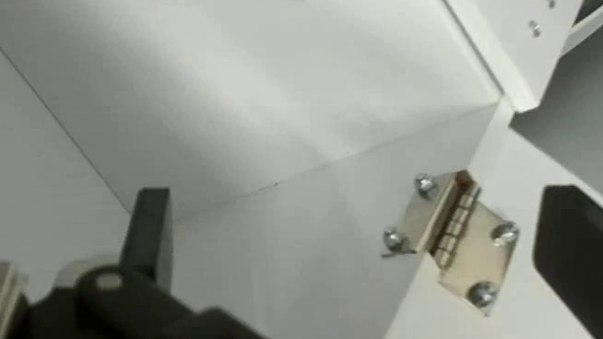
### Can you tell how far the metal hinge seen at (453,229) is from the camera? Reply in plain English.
The metal hinge seen at (453,229) has a depth from the camera of 23.9 cm.

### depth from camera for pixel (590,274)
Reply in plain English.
The camera sees pixel (590,274) at a depth of 14.5 cm.

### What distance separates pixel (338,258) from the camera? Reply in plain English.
From the look of it, pixel (338,258) is 27.4 cm from the camera.

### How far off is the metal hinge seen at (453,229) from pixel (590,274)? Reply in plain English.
Measured point to point, pixel (590,274) and the metal hinge seen at (453,229) are 9.4 cm apart.

